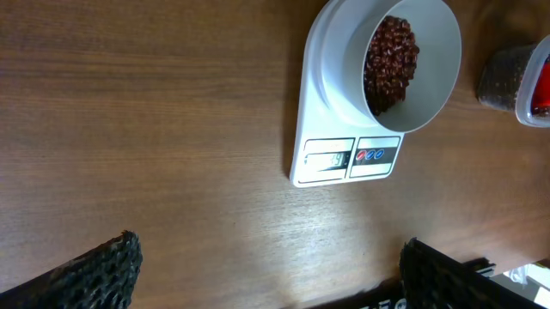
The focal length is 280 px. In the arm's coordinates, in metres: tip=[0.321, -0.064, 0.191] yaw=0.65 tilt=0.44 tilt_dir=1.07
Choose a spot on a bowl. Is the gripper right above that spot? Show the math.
Bowl: pixel (428, 15)
Going straight down, the gripper lands at: (193, 134)
Offset right in the image ≈ 0.210 m
Offset up in the image ≈ 0.113 m
Image right, in the arm's axes = (cos(yaw), sin(yaw)) = (cos(0.65), sin(0.65)) = (0.796, 0.605)
Image up, in the arm's axes = (-sin(yaw), cos(yaw)) = (-0.605, 0.796)
Move = offset right × image right + offset up × image up = 0.210 × (0.796, 0.605) + 0.113 × (-0.605, 0.796) = (0.099, 0.217) m
New position = tip + move = (0.321, -0.064) + (0.099, 0.217) = (0.420, 0.153) m
Length of the move = √(0.099² + 0.217²) = 0.239 m
Lined up (within 0.02 m)? 0.239 ≥ 0.02, so no
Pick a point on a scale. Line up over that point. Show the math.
Scale: pixel (346, 147)
Going straight down, the gripper lands at: (193, 134)
Offset right in the image ≈ 0.170 m
Offset up in the image ≈ -0.024 m
Image right, in the arm's axes = (cos(yaw), sin(yaw)) = (cos(0.65), sin(0.65)) = (0.796, 0.605)
Image up, in the arm's axes = (-sin(yaw), cos(yaw)) = (-0.605, 0.796)
Move = offset right × image right + offset up × image up = 0.170 × (0.796, 0.605) + (-0.024) × (-0.605, 0.796) = (0.150, 0.084) m
New position = tip + move = (0.321, -0.064) + (0.150, 0.084) = (0.471, 0.020) m
Length of the move = √(0.150² + 0.084²) = 0.172 m
Lined up before moving (within 0.02 m)? 0.172 ≥ 0.02, so no
